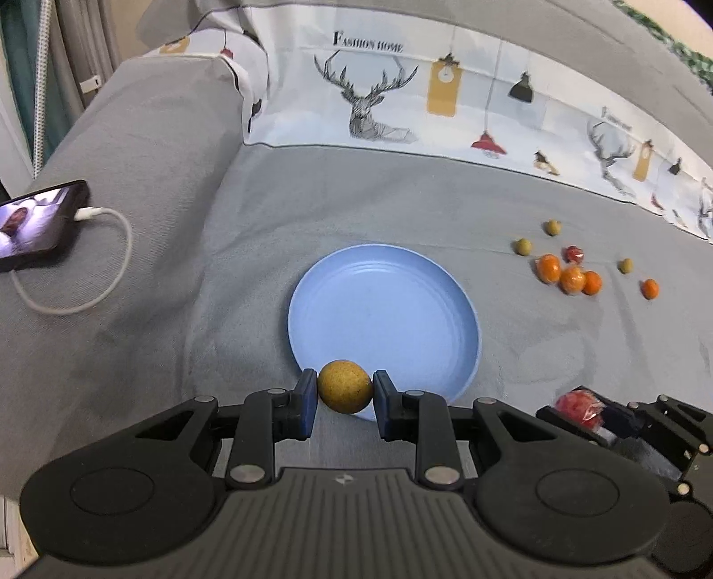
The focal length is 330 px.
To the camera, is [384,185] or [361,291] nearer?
[361,291]

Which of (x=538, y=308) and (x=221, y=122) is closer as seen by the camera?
(x=221, y=122)

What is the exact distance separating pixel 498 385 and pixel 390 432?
27.7 centimetres

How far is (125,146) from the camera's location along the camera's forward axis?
23.8 cm

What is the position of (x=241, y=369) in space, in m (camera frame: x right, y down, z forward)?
(-0.102, 0.069, 0.306)

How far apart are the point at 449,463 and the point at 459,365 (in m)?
0.280

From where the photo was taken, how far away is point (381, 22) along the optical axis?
1.447ft

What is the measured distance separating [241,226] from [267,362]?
0.186 m

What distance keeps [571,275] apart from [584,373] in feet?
0.471

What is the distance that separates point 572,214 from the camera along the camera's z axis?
508 mm

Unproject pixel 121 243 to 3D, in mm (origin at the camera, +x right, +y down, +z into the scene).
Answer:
(-160, -38, 194)

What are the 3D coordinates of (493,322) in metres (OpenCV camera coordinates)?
(0.173, 0.030, 0.367)

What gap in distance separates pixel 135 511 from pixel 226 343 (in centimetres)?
28.7

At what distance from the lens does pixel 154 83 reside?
0.293 metres

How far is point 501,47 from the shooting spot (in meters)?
0.454

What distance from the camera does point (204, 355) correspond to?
11.99 inches

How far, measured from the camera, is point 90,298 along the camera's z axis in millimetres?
171

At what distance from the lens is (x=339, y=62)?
19.52 inches

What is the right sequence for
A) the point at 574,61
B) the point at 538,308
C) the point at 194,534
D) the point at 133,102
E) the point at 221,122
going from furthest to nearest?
1. the point at 574,61
2. the point at 538,308
3. the point at 221,122
4. the point at 133,102
5. the point at 194,534

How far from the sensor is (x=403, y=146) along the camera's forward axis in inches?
21.11

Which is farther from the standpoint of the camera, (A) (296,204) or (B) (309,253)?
(A) (296,204)

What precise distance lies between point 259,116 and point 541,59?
57.7 cm

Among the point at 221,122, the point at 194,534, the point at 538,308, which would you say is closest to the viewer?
the point at 194,534
